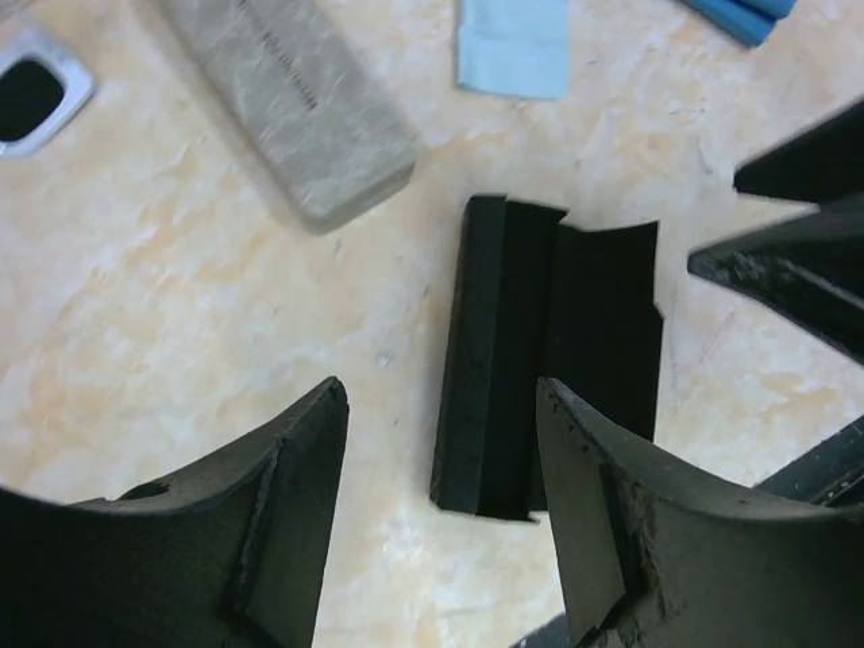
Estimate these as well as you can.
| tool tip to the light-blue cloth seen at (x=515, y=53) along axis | 24.8 centimetres. |
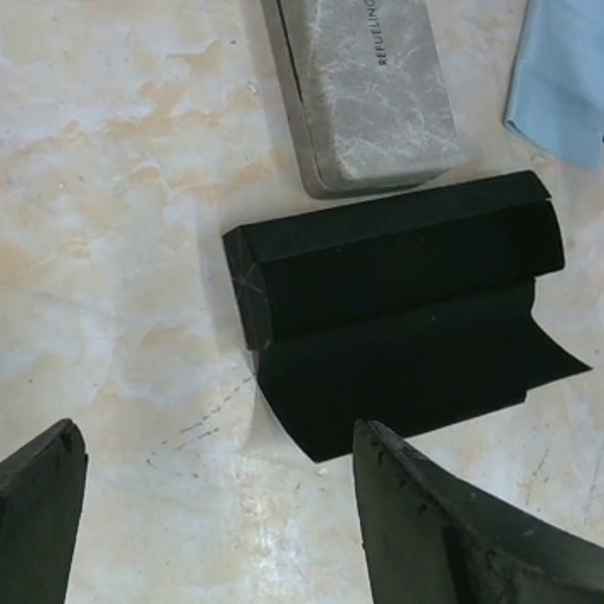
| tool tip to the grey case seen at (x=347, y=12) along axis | 21.6 centimetres. |
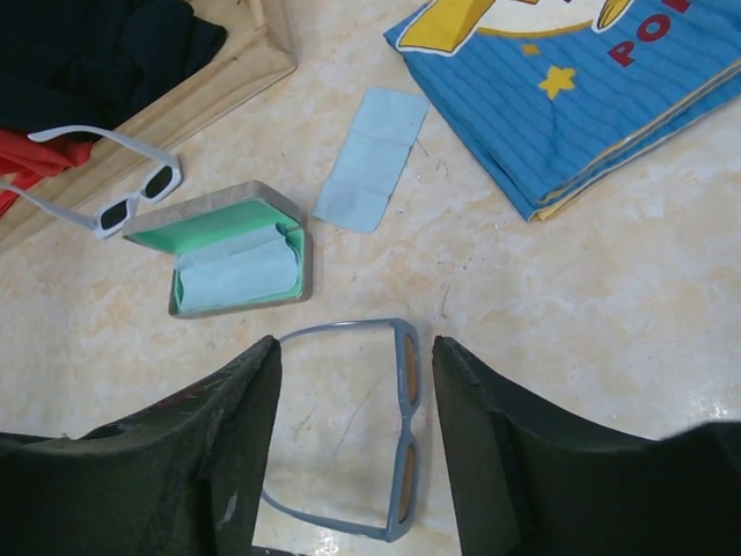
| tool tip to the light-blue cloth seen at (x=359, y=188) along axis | 24.8 centimetres. |
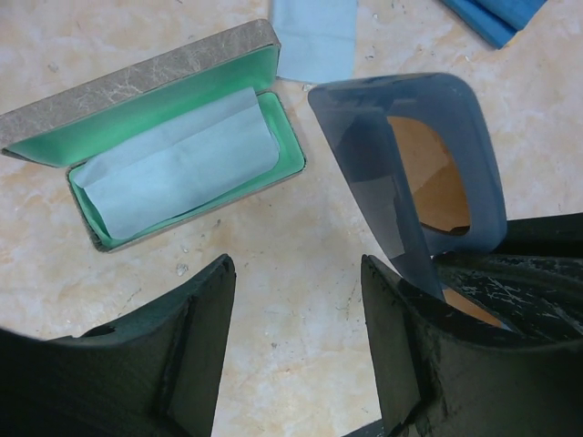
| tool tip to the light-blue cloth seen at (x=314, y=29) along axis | 21.4 centimetres. |
